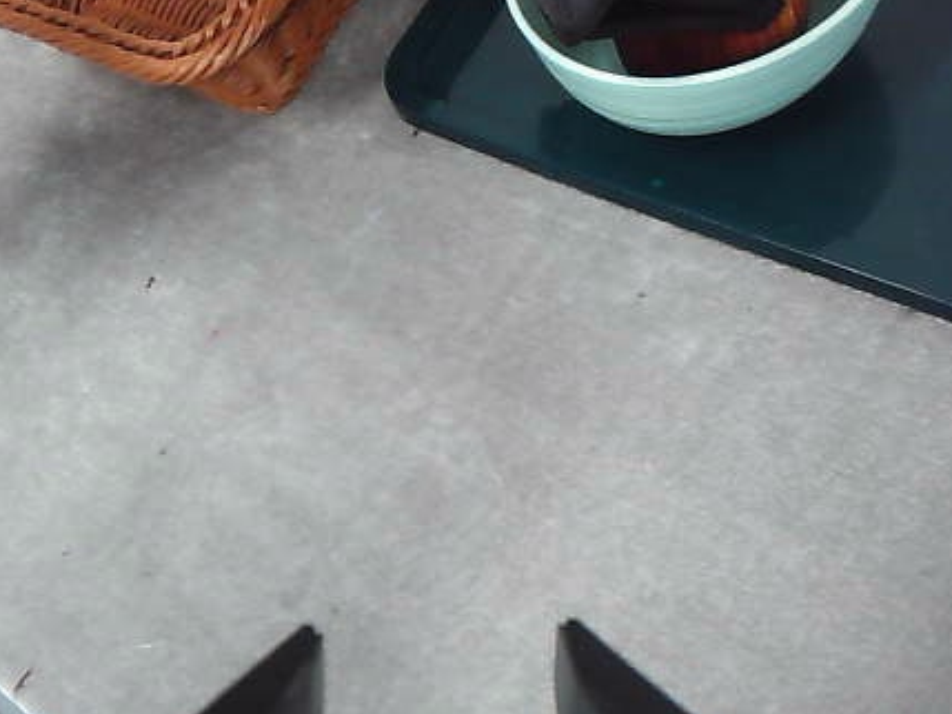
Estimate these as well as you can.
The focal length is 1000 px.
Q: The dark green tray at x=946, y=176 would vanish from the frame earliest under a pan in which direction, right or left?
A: Left
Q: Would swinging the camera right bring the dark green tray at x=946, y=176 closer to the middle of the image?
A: Yes
